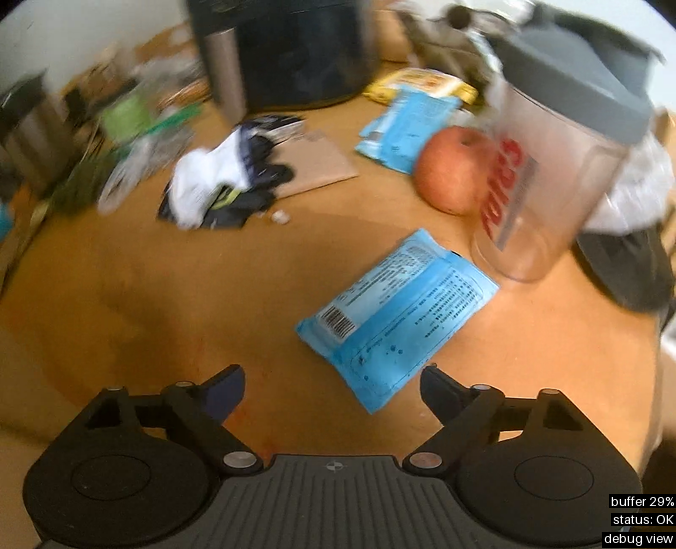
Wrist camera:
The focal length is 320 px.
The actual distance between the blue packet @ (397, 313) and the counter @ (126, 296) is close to twenty-four centimetres.
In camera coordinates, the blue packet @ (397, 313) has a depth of nineteen centimetres.
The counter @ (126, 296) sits twenty-five centimetres from the camera.
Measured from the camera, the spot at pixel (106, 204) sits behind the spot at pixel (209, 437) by twenty-five centimetres.
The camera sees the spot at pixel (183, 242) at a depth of twenty-seven centimetres.
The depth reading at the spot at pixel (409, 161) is twenty-seven centimetres.
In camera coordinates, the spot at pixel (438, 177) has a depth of twenty-two centimetres.
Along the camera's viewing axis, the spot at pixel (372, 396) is eighteen centimetres out.
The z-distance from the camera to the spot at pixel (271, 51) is twenty-nine centimetres.
